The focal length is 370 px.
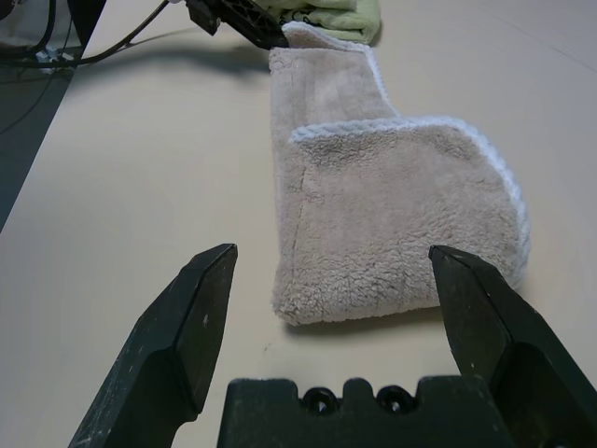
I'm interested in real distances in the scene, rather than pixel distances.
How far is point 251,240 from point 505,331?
0.557 ft

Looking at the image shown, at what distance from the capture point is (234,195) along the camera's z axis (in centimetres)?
25.8

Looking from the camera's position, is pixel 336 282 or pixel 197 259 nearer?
pixel 197 259

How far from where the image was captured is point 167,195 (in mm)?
256

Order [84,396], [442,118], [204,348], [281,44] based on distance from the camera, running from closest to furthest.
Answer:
[204,348] < [84,396] < [442,118] < [281,44]

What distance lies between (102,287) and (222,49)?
0.34m

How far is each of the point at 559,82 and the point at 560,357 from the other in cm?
45.6

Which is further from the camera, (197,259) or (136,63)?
(136,63)

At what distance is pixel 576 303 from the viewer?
20.8cm

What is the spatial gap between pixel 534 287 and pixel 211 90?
1.045 ft

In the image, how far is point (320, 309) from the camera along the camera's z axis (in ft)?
0.58

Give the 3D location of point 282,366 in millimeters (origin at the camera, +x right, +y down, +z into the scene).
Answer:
(-5, 68, 178)

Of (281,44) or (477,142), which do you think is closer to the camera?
(477,142)

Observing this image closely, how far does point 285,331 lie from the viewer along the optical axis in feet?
0.62

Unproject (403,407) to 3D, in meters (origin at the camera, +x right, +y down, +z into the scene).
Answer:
(0.019, 0.031, 0.062)

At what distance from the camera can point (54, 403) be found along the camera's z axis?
163mm

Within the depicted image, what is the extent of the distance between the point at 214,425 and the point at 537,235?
230 millimetres

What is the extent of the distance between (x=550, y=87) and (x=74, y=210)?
1.574 ft

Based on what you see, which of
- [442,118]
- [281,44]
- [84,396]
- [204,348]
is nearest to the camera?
[204,348]

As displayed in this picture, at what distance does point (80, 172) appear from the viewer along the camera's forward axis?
27.0cm

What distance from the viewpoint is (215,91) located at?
360mm

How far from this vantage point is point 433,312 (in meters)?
0.20

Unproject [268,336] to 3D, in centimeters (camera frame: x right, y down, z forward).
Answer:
(-1.3, 5.6, 18.8)
